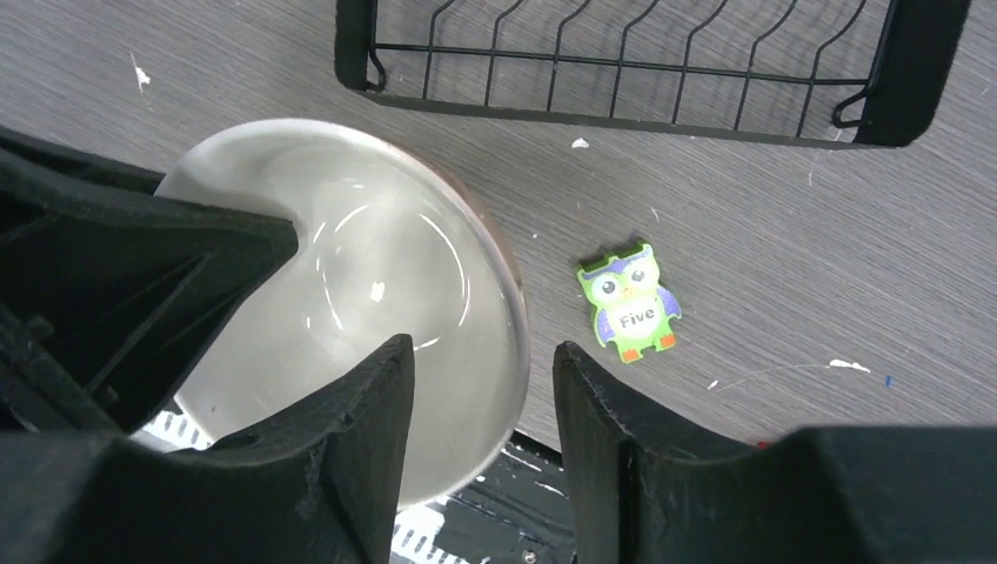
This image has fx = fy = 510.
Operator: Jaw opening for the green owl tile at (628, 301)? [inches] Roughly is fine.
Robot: Just about 2 in.
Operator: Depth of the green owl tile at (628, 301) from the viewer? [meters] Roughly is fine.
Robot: It's roughly 0.32 m from the lens.
